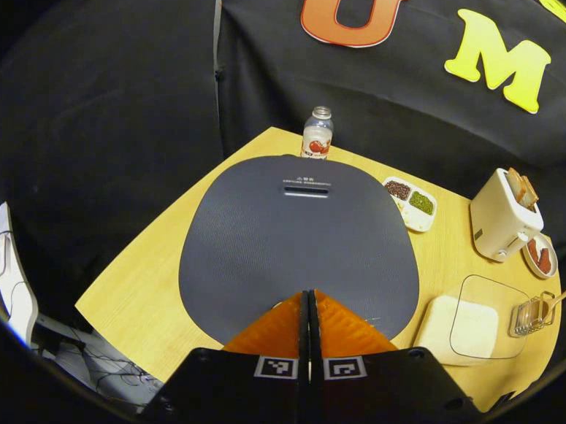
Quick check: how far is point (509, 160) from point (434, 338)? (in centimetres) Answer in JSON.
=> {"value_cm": 62.1}
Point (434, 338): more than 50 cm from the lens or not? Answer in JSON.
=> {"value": false}
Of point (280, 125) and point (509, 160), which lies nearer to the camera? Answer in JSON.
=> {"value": "point (509, 160)"}
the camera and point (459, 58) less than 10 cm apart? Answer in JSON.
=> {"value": false}
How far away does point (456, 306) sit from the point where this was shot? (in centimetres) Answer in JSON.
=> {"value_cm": 29.3}
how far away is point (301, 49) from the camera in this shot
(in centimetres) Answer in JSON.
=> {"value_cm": 52.7}
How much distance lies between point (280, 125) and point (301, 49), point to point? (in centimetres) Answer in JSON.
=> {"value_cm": 31.2}
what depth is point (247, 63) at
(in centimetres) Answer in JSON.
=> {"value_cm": 63.2}
